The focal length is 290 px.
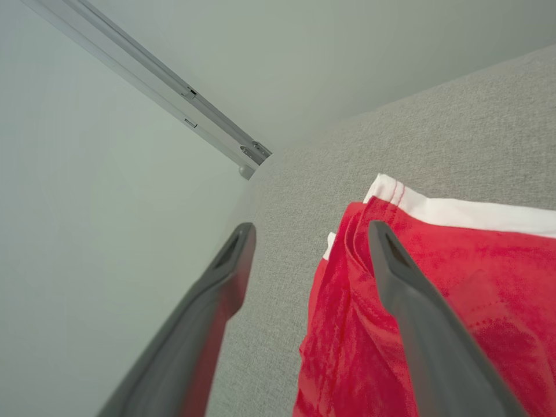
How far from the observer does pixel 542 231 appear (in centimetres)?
15.5

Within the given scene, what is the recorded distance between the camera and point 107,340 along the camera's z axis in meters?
0.69

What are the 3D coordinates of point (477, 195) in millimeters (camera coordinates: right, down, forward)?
(147, -10, 199)

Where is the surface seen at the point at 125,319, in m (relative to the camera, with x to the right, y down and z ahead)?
(-0.377, 0.277, 0.738)

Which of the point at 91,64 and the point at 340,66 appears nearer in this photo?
the point at 340,66

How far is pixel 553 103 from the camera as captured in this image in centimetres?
19.7

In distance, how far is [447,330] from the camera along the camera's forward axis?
0.216 feet

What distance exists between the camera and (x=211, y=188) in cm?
92.6

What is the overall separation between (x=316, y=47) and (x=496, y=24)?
0.34 meters

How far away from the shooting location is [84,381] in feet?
2.10

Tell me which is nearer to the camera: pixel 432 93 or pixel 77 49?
pixel 432 93

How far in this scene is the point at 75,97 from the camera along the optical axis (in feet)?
2.41

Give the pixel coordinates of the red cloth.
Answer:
(539, 300)

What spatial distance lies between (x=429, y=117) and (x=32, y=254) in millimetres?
781

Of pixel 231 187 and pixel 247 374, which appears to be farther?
pixel 231 187

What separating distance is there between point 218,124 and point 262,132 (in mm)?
150

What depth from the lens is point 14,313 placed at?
592 mm

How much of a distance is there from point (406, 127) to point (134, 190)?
0.71 meters
